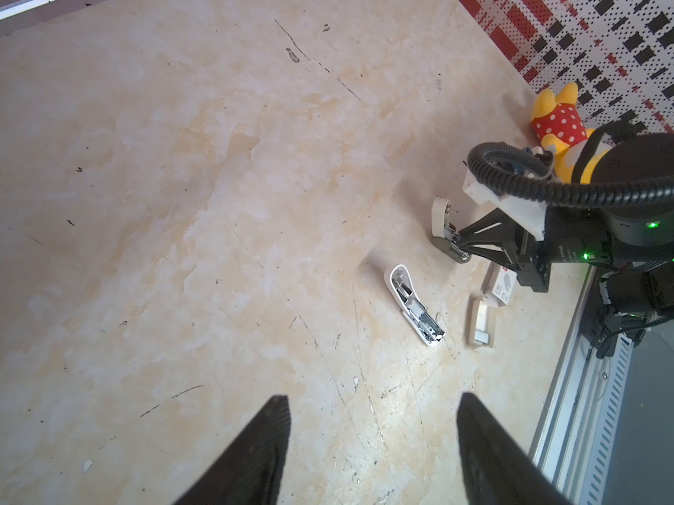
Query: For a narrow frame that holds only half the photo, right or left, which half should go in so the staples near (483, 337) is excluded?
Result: Left
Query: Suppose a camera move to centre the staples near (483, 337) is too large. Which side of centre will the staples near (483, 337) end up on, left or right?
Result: Left
